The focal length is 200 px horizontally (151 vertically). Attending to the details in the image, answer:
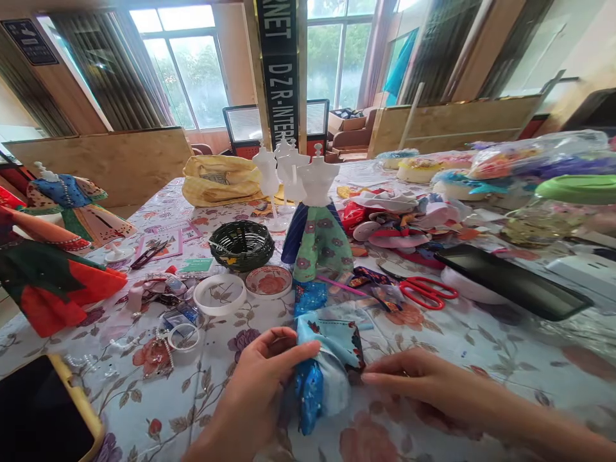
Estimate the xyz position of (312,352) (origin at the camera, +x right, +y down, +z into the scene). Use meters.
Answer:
(0.003, 0.156, 0.198)

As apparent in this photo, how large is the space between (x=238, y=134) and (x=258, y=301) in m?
3.040

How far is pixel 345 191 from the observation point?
73.6 centimetres

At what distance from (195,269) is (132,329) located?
14.4 centimetres

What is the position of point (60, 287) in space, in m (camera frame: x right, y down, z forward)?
(-0.376, 0.114, 0.251)

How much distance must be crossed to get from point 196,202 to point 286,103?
2056mm

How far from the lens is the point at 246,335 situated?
0.267 m

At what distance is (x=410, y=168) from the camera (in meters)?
0.808

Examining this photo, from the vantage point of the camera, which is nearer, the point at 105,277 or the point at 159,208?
the point at 105,277

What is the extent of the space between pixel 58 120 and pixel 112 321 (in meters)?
2.994

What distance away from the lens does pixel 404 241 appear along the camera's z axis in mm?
431

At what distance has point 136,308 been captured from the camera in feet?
0.958

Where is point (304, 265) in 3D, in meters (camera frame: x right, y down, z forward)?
(-0.007, 0.074, 0.333)

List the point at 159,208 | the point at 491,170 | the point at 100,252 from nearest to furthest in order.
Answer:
the point at 100,252 → the point at 491,170 → the point at 159,208

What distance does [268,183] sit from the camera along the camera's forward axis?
16.81 inches

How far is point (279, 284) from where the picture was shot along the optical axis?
35.8 centimetres

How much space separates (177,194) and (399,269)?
849mm

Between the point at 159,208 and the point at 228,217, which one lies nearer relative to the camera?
the point at 228,217

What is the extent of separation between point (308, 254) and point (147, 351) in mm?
285

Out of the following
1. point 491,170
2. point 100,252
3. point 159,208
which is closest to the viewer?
point 100,252

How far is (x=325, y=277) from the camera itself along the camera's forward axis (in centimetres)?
37.4

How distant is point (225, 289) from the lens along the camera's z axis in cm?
34.0
